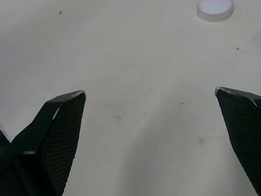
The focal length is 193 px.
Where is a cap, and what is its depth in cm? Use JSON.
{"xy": [215, 6], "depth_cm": 22.6}
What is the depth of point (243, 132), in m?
0.079
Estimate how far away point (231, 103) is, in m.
0.088
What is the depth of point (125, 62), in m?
0.218
